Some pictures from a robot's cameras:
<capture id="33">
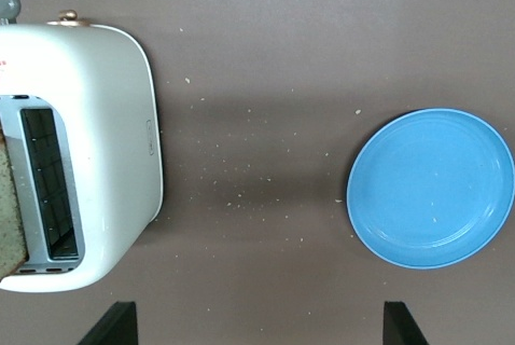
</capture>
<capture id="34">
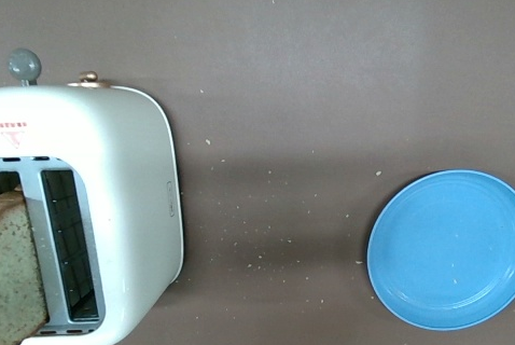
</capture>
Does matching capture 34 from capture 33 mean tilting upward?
yes

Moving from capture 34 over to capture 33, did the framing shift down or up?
down

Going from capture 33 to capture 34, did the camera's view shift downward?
no

